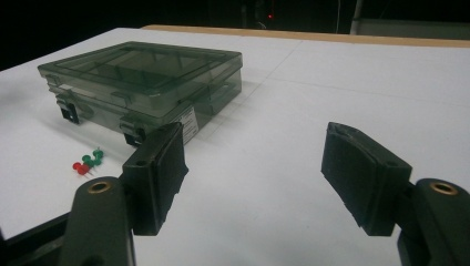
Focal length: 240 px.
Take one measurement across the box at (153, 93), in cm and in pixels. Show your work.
Physical size ≈ 21.1 cm
Edge pixels: (54, 93), (237, 93)
Apparent size = 237 − 54 = 183 px
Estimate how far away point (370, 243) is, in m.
0.138
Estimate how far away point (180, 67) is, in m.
0.305
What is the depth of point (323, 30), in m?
1.595
